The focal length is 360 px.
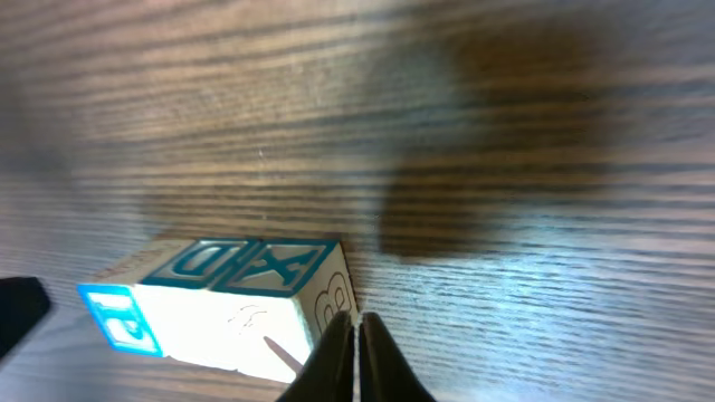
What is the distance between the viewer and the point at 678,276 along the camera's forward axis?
0.083 meters

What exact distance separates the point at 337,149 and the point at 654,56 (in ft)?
0.234

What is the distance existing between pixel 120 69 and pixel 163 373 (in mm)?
158

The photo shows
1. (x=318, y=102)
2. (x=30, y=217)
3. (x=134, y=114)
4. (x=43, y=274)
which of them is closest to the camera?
(x=318, y=102)

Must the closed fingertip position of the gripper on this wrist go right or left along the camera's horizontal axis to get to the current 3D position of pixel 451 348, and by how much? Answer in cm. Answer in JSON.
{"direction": "right", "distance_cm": 3.1}

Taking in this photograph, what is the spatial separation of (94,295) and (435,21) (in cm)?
13.6

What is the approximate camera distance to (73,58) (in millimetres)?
123

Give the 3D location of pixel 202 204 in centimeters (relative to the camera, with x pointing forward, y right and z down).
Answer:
(13.0, -5.4, 0.2)

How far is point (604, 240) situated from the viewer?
86 mm

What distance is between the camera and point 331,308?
10.7cm

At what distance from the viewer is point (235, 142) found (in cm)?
11.3

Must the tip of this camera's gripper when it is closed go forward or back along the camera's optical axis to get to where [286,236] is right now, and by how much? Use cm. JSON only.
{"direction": "forward", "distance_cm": 2.7}

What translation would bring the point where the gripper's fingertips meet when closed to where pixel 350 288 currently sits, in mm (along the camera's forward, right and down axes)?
(23, -1, -6)

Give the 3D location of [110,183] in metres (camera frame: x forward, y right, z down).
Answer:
(0.143, -0.097, -0.006)

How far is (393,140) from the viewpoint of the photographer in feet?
0.309

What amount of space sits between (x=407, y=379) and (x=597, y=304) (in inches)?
2.47

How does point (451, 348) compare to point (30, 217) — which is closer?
point (451, 348)

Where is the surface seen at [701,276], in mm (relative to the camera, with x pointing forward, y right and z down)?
(81, 79, 17)

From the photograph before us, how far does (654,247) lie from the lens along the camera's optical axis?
0.082 metres

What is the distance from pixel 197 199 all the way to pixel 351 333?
7.8cm

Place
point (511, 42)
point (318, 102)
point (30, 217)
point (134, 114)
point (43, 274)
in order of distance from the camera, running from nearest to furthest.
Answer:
point (511, 42)
point (318, 102)
point (134, 114)
point (30, 217)
point (43, 274)

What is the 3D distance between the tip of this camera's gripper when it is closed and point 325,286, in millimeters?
16

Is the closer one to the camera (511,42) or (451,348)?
(511,42)

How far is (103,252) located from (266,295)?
0.118 meters

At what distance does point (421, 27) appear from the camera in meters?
0.081

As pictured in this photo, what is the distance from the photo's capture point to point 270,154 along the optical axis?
0.361 feet

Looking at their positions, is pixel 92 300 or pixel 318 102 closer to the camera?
pixel 318 102
